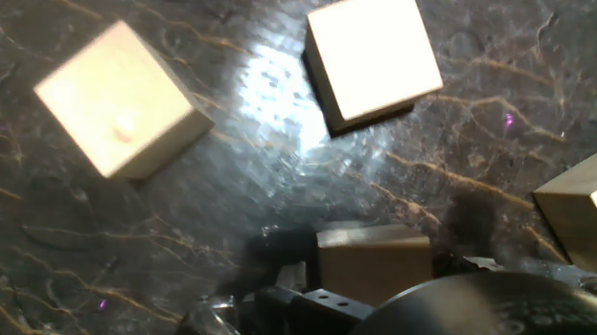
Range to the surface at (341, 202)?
23.7 cm
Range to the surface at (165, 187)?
23.6 cm
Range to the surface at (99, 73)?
18.7 cm
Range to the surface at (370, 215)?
23.7 cm
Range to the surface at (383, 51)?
19.2 cm
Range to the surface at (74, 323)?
23.3 cm
